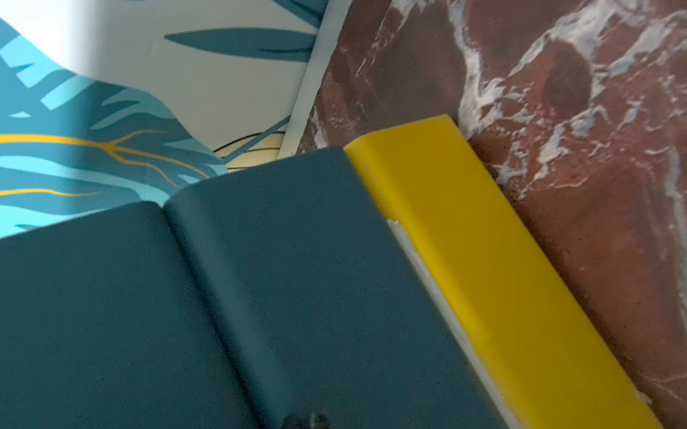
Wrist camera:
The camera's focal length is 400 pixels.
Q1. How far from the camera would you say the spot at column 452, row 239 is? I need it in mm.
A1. About 157 millimetres.

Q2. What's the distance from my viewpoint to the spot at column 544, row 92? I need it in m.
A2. About 0.181 metres.

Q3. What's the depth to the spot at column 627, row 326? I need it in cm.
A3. Estimated at 18.4 centimetres.

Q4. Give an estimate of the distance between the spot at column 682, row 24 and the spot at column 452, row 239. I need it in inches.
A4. Roughly 3.9 inches in a straight line.

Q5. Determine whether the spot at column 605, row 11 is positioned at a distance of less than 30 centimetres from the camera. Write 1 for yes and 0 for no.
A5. 1

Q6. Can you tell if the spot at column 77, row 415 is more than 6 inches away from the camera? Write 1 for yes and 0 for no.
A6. 0

